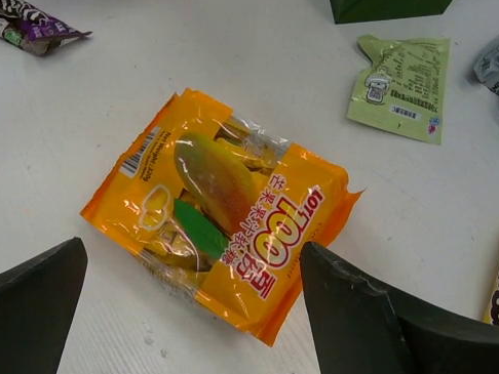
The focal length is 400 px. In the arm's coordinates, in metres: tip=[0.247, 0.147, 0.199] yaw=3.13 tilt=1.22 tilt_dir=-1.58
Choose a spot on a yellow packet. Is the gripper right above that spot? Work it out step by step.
Yellow packet: pixel (216, 201)
Spot straight below the gripper: (201, 292)
Offset right in the picture ≈ 0.009 m
Offset up in the picture ≈ 0.061 m
Picture right, in the arm's axes = (cos(yaw), sin(yaw)) = (cos(3.13), sin(3.13)) = (-1.000, 0.012)
Picture up, in the arm's axes = (-sin(yaw), cos(yaw)) = (-0.012, -1.000)
Move = offset right × picture right + offset up × picture up = 0.009 × (-1.000, 0.012) + 0.061 × (-0.012, -1.000) = (-0.010, -0.061) m
Goal = tip + move = (0.247, 0.147) + (-0.010, -0.061) = (0.237, 0.086) m
Distance to move = √((-0.010)² + (-0.061)²) = 0.062 m
Lined up (within 0.02 m)? 0.062 ≥ 0.02, so no
